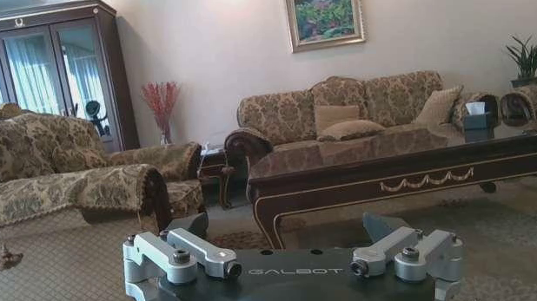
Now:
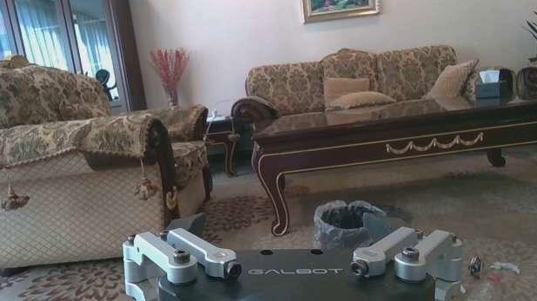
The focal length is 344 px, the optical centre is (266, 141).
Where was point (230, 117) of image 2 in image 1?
[223, 150]
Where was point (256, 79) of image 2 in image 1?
[248, 109]
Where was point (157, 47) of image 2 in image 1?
[148, 81]
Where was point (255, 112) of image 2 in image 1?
[248, 145]
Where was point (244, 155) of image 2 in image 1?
[238, 185]
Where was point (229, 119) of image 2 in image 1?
[223, 152]
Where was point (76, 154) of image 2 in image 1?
[71, 210]
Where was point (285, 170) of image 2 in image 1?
[282, 212]
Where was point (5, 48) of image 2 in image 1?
out of view
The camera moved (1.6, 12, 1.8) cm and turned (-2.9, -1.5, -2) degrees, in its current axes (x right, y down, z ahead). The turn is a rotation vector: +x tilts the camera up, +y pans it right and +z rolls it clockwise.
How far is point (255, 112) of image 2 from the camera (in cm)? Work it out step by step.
In image 1: (248, 145)
Lens distortion: small
Corrected for the turn = (248, 145) rotated by (2.9, 1.5, 2) degrees = (257, 127)
Shift in y = 127 − 112 = 15 px
Pixels from centre = 127 − 141 = -14 px
Depth = (focal length × move down − pixels from centre × move ahead) ÷ shift = (344 × 12 − (-14) × 1.8) ÷ 15 = (4128 − (-25.2)) ÷ 15 = 4153.2 ÷ 15 = 276.9 cm
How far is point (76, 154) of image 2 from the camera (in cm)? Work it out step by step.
In image 1: (71, 210)
Lens distortion: small
Corrected for the turn = (71, 210) rotated by (2.9, 1.5, 2) degrees = (82, 185)
Shift in y = 185 − 154 = 31 px
Pixels from centre = 185 − 141 = 44 px
Depth = (focal length × move down − pixels from centre × move ahead) ÷ shift = (344 × 12 − 44 × 1.8) ÷ 31 = (4128 − 79.2) ÷ 31 = 4048.8 ÷ 31 = 130.6 cm
